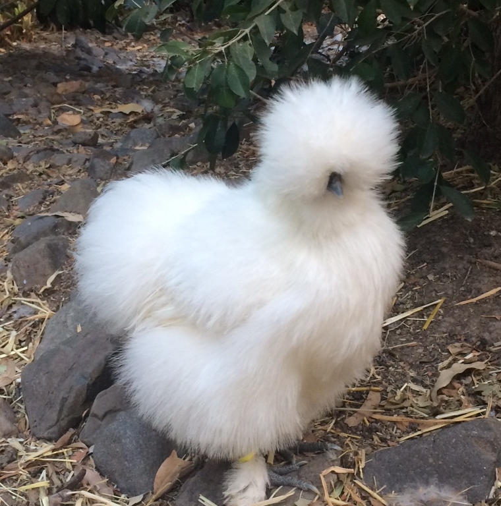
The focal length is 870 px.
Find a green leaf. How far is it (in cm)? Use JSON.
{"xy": [265, 56], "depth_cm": 80.9}
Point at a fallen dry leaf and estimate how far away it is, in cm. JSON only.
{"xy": [451, 374], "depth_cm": 81.4}
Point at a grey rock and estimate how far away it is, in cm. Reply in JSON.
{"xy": [66, 382], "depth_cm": 83.0}
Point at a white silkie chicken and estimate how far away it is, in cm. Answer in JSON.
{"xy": [254, 279], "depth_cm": 66.2}
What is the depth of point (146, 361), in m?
0.711
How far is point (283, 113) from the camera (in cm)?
65.0
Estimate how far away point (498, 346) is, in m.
0.834
